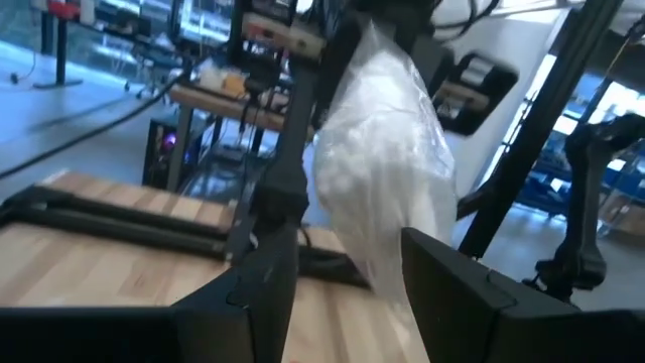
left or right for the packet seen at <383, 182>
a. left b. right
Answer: b. right
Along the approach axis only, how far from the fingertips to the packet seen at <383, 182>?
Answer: 0.7 in
